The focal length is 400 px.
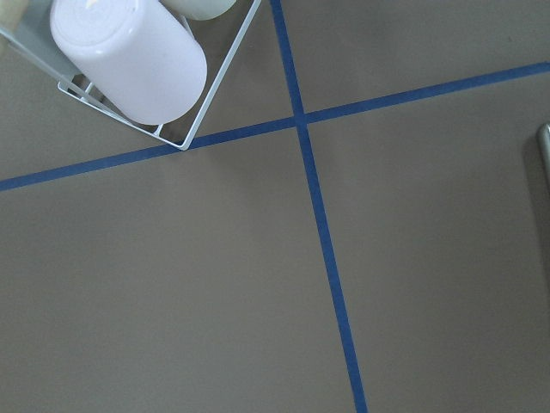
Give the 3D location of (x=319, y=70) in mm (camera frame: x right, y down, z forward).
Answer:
(41, -131, 376)

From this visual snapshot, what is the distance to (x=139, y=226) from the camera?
0.38 metres

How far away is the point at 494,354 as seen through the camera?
35.5 centimetres

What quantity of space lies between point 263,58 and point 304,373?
29.5 centimetres

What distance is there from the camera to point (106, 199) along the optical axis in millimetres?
378

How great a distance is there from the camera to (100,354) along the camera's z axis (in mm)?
369

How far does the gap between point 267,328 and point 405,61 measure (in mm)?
278

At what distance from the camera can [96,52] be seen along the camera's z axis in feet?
0.71

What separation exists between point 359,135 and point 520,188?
0.501ft

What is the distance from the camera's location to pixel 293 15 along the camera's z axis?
0.38 meters

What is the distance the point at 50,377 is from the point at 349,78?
0.39m

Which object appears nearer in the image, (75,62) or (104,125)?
(75,62)

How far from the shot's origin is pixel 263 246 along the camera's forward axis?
0.37 metres

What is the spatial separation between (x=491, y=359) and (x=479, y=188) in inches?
6.00

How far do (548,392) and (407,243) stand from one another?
180 millimetres

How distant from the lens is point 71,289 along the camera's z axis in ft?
1.23

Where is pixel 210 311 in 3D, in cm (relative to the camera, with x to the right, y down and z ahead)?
(-6.0, 9.4, 36.7)

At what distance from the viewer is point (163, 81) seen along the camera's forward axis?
255mm

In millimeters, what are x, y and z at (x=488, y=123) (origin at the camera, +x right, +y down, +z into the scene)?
(196, -78, 367)

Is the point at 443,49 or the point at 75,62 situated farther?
the point at 443,49
